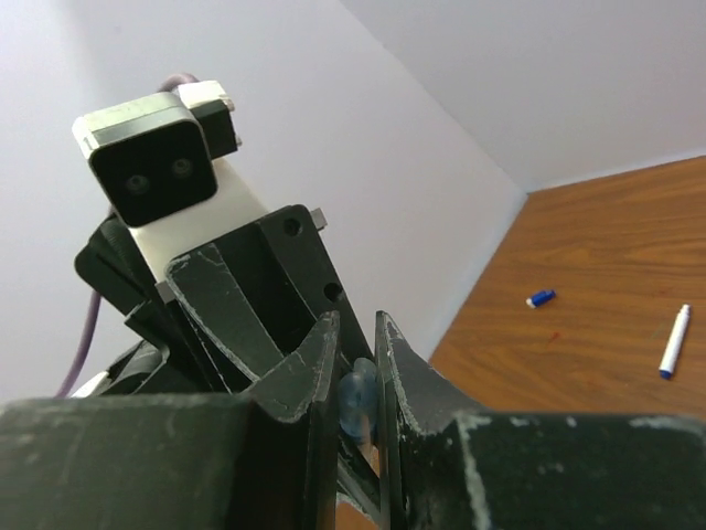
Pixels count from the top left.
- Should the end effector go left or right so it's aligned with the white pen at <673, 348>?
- Easy: right.
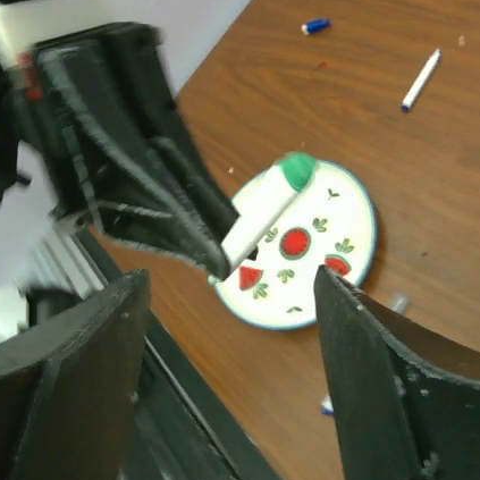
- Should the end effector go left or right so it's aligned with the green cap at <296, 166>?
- Easy: right.
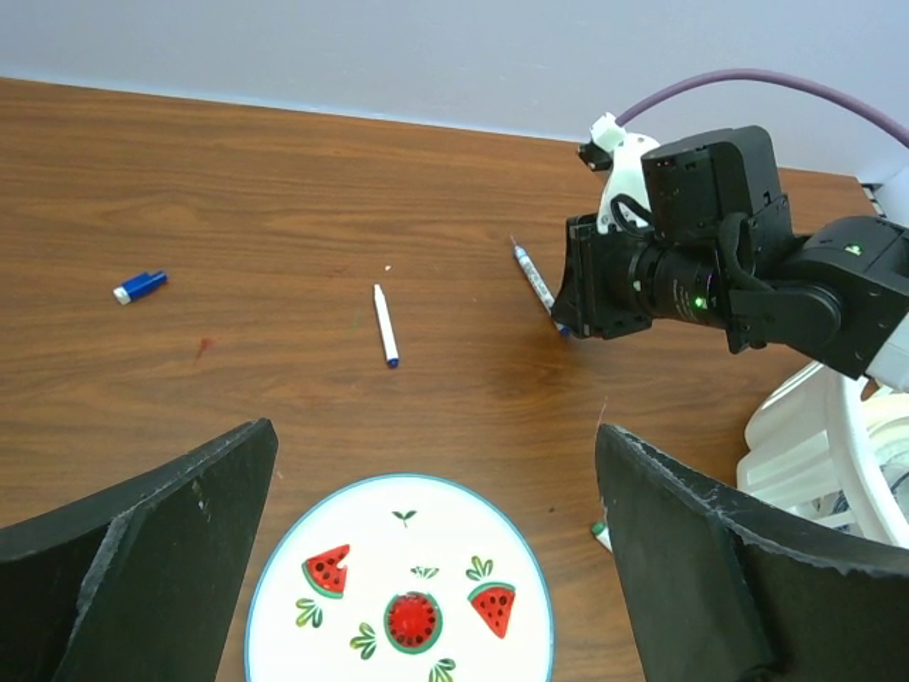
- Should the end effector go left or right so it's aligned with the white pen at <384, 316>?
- Easy: left.
